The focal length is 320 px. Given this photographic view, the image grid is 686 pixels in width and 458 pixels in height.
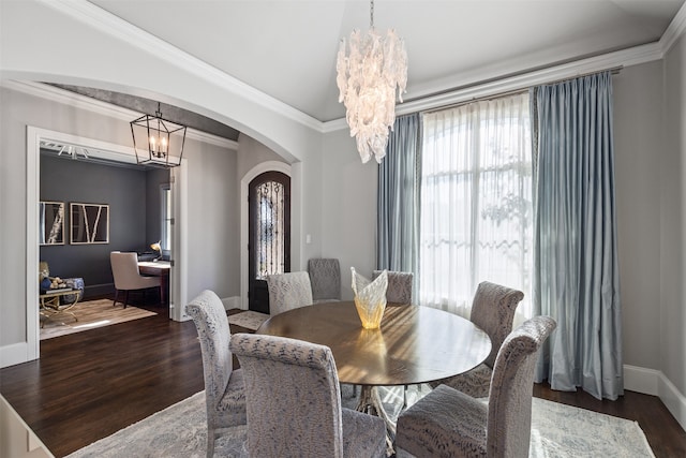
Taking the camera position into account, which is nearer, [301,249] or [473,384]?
[473,384]

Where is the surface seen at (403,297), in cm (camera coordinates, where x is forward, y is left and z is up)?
(295, -56, -64)

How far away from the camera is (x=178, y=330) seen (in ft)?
14.4

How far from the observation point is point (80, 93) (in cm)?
372

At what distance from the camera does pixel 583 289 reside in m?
2.76

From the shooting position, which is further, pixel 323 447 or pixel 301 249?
pixel 301 249

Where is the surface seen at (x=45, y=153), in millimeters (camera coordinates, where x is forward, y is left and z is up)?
(5980, 5613, 1416)

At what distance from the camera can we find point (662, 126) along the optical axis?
2609 millimetres

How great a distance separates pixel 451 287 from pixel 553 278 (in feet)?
3.13

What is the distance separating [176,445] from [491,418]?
195 centimetres

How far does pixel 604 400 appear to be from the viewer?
2604 millimetres

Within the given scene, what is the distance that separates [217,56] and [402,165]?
2216mm

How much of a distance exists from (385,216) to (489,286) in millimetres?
1747

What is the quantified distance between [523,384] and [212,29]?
3.32m

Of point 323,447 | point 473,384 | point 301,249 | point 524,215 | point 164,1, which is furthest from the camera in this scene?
point 301,249

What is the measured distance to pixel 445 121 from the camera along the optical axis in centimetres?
355

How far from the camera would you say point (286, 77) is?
3.54 m

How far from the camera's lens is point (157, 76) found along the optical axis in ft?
8.57

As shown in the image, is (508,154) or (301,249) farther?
(301,249)

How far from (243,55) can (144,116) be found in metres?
1.88

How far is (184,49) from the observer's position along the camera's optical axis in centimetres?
275

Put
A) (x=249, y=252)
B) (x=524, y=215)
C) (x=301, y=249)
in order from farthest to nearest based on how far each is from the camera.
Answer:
(x=249, y=252)
(x=301, y=249)
(x=524, y=215)

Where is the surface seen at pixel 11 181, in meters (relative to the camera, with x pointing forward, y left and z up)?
(3.32, 3.48, 0.49)
